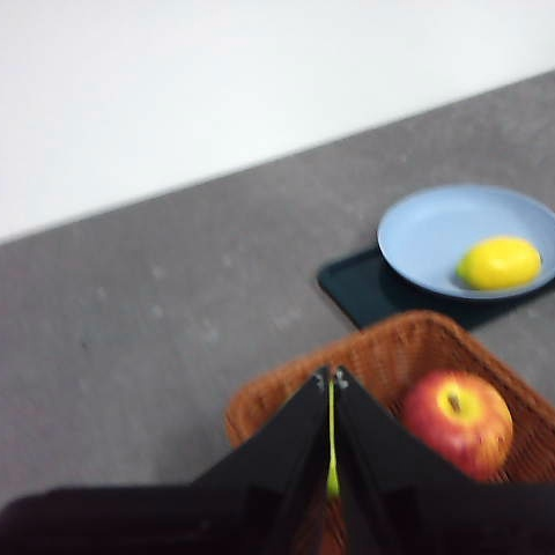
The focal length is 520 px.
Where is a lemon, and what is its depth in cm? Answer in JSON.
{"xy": [501, 263], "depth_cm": 50.0}
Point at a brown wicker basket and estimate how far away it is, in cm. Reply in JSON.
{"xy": [387, 355], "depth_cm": 43.0}
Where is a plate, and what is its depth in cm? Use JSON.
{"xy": [429, 230], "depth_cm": 62.6}
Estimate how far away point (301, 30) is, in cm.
73.5
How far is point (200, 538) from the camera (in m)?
0.052
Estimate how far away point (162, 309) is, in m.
0.566
